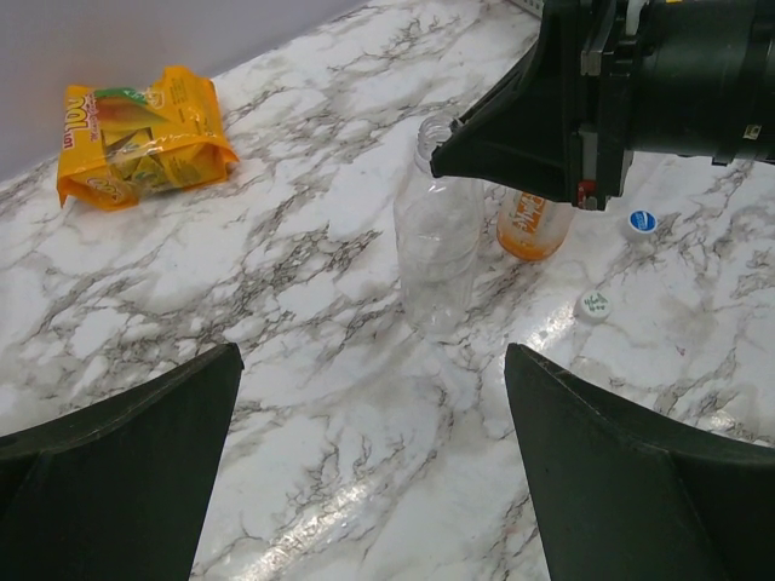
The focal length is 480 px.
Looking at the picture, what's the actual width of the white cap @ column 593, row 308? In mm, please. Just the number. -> 30
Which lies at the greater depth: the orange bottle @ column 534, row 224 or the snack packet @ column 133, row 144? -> snack packet
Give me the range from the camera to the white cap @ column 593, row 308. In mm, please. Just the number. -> 431
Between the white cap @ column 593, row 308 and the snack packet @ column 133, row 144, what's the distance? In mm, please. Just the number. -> 477
